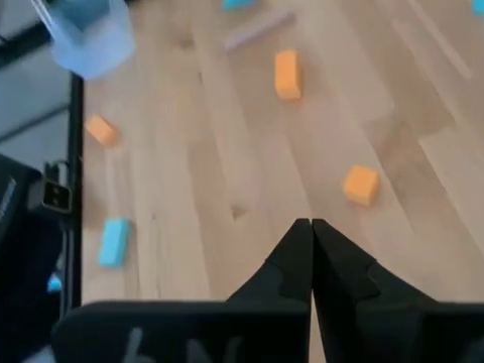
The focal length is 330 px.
* **the orange cube L/R of the gripper:** right
* **the orange cube offset from fingertips along pointing direction:** 225 millimetres
